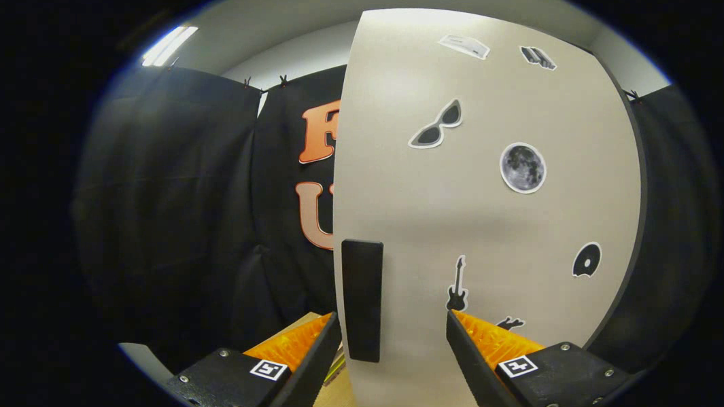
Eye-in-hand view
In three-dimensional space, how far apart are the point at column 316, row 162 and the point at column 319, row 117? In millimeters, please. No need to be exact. 256
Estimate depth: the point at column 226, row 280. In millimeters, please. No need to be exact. 797
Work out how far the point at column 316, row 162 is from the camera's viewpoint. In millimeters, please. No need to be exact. 938
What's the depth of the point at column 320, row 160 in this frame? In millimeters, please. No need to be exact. 931
